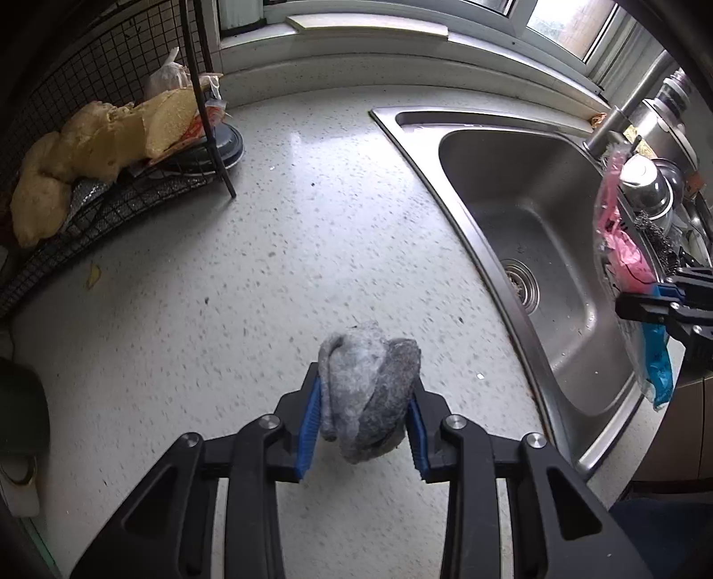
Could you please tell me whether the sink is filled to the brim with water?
No, it isn't.

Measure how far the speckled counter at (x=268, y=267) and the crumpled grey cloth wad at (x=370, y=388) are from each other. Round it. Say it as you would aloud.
eleven centimetres

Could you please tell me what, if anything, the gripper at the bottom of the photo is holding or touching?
It is holding a crumpled grey cloth between its jaws.

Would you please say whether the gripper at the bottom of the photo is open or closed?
Partly closed, around an object.

